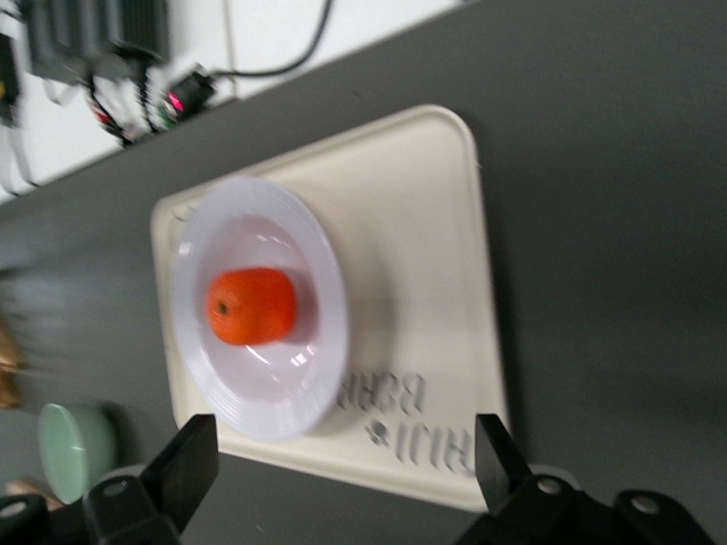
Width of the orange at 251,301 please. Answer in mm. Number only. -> 73
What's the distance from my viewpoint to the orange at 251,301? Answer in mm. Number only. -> 343
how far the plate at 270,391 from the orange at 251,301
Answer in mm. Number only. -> 109
